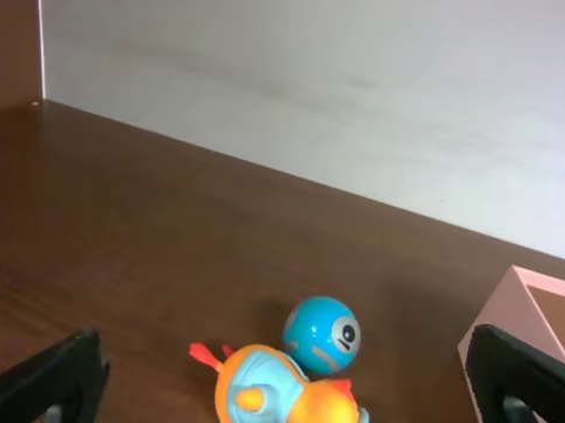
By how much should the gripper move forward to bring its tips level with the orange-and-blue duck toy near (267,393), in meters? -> 0.081 meters
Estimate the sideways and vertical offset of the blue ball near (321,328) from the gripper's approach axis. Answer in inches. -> Right 0.9 inches and down 4.8 inches
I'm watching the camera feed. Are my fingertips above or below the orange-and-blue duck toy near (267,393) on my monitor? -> Above
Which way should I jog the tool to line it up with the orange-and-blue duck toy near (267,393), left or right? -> Left
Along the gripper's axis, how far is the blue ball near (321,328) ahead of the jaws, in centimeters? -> 13.7 centimeters
